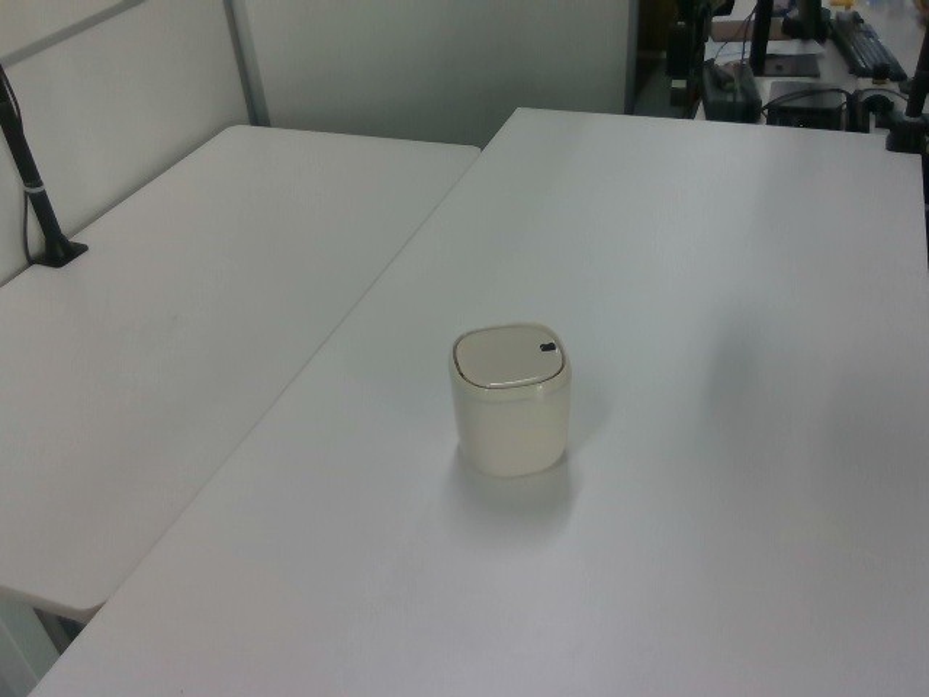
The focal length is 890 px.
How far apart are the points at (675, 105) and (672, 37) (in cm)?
9.2
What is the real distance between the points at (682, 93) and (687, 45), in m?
0.065
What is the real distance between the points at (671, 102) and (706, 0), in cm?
11.9
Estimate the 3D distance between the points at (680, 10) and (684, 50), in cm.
4.7
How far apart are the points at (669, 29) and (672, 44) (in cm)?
1.6
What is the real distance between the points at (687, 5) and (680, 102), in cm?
10.9
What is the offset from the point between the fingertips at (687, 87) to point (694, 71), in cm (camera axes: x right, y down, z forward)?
1.6, -2.8, 2.8
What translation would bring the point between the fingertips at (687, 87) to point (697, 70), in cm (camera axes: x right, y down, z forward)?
1.9, -2.9, 2.5
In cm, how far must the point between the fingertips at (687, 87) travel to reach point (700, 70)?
4.4
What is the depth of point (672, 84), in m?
1.039
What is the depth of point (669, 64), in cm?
100.1
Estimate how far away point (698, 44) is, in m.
1.012
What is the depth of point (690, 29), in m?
0.973
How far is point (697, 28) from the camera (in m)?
1.014
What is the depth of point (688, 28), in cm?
97.5
